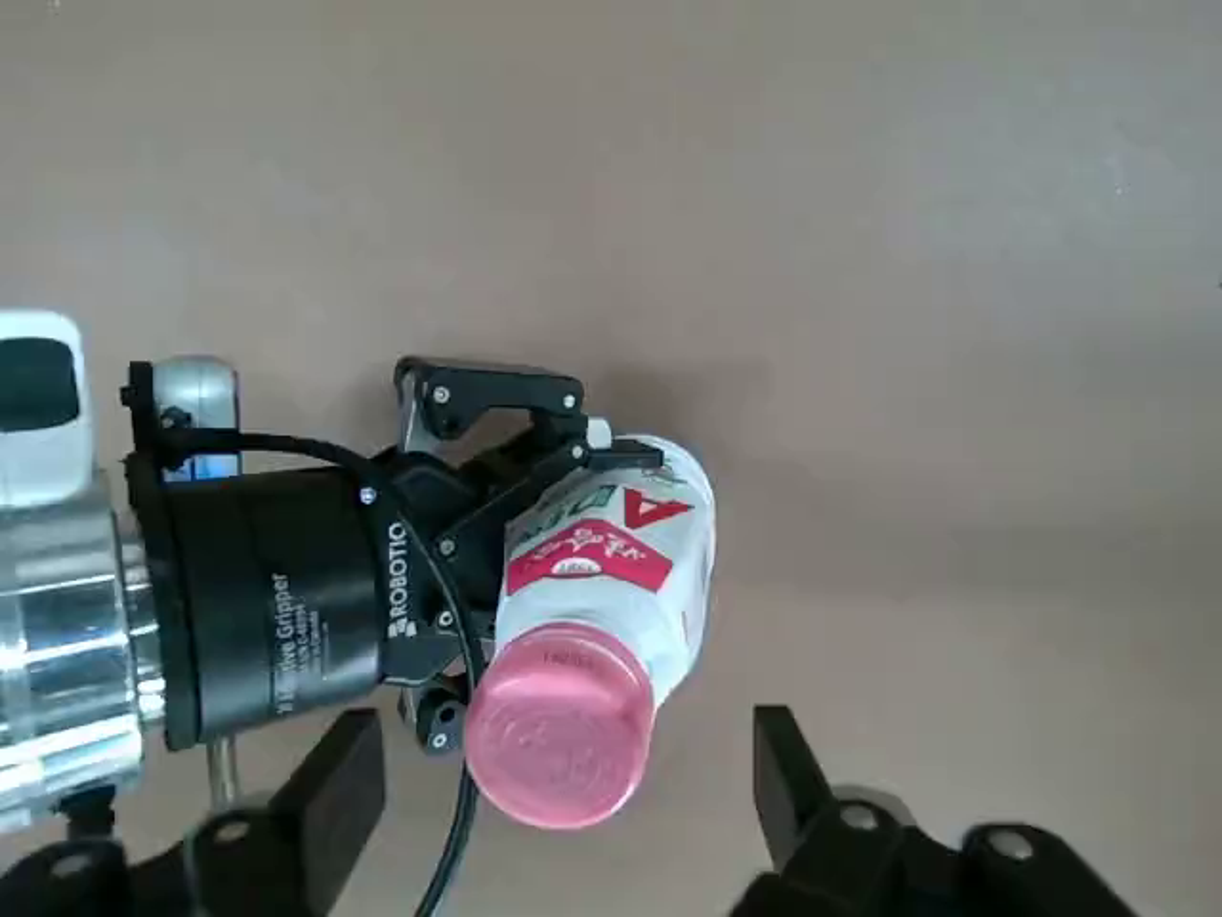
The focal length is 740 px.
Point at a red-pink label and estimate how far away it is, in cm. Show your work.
Pixel: (592, 549)
Opposite edges: (513, 558), (660, 554)
Size in pixels = sqrt((660 - 513)^2 + (558 - 554)^2) = 147 px
True size: about 4.3 cm
Depth = focal length * true size / size in pixels = 740 * 4.3 / 147 = 21.6 cm
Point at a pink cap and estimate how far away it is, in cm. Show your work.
Pixel: (562, 707)
Opposite edges: (543, 825), (574, 625)
Size in pixels = sqrt((574 - 543)^2 + (825 - 625)^2) = 202 px
True size: about 4.4 cm
Depth = focal length * true size / size in pixels = 740 * 4.4 / 202 = 16.1 cm
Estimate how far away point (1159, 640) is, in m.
0.334
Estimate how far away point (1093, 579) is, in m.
0.332
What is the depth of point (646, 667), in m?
0.180
